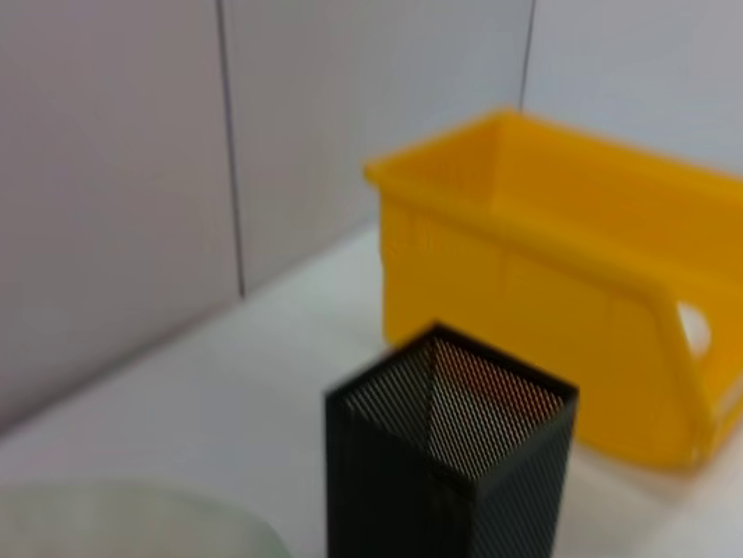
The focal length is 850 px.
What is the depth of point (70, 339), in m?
0.469
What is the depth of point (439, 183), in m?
0.517
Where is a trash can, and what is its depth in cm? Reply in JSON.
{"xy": [417, 502], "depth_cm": 30.5}
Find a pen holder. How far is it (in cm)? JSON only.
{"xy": [445, 509], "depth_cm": 29.8}
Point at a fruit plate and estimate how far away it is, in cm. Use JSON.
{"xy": [131, 557], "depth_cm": 34.1}
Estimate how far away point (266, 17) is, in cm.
50.8
